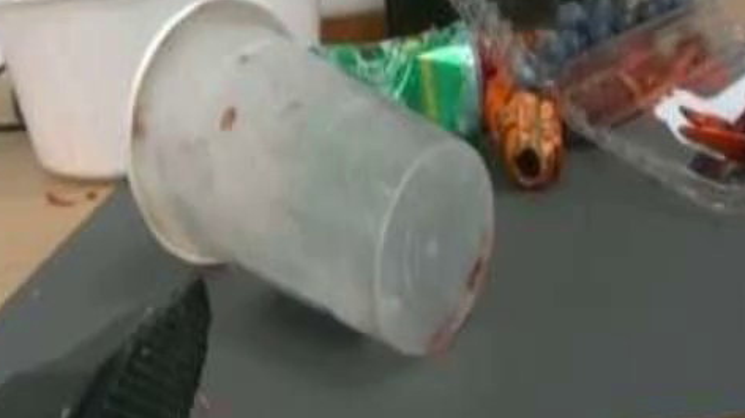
Checking: how far is the translucent plastic cup from my camera right now? Report lengths in mm. A rough figure will do.
Answer: approx. 266 millimetres
Give me the longest visible dimension of the translucent plastic cup. Report lengths in mm. A rough figure will do.
Answer: approx. 151 millimetres
